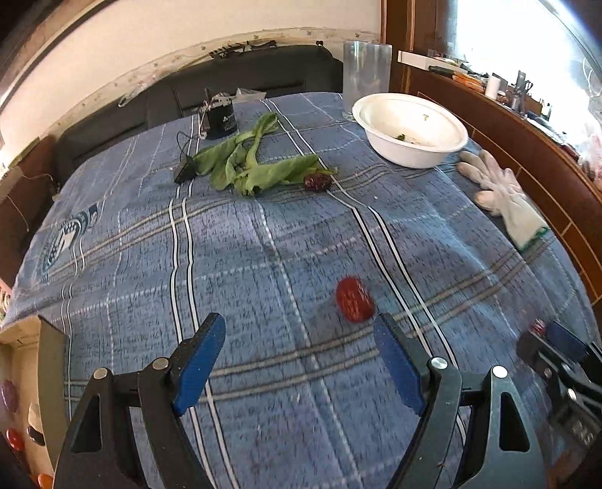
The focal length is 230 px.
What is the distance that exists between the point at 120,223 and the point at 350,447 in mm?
301

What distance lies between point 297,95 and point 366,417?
1.758ft

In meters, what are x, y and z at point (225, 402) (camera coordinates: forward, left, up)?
(0.113, 0.044, -0.089)

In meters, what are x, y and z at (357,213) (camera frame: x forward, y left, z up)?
(0.179, -0.046, 0.032)

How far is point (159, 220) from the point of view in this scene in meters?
0.203

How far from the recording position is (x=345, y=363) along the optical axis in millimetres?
126

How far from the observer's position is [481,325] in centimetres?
12.9

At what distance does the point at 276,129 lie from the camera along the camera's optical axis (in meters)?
0.315

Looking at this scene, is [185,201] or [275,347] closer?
[275,347]

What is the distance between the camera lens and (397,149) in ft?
0.721

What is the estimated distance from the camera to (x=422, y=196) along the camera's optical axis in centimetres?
20.7

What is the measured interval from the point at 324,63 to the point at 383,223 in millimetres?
1140

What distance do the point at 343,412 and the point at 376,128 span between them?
0.304 metres

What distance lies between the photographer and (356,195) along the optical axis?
0.214 meters

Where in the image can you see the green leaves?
(248,165)

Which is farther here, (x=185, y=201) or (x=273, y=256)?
(x=185, y=201)

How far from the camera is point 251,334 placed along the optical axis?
0.140 meters

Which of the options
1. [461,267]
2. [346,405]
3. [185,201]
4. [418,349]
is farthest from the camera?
[185,201]
